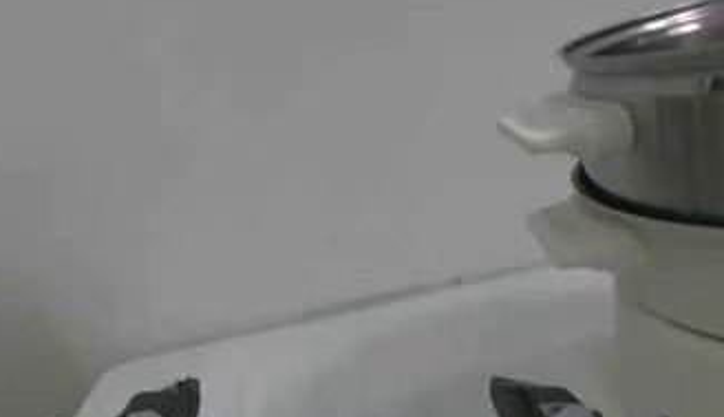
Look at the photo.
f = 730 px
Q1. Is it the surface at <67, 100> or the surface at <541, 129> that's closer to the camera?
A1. the surface at <541, 129>

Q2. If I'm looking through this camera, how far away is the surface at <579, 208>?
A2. 39.0cm

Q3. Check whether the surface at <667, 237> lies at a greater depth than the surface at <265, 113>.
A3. no

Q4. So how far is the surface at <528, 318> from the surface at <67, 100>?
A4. 45.4cm

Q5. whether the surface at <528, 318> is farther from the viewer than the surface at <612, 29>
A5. yes

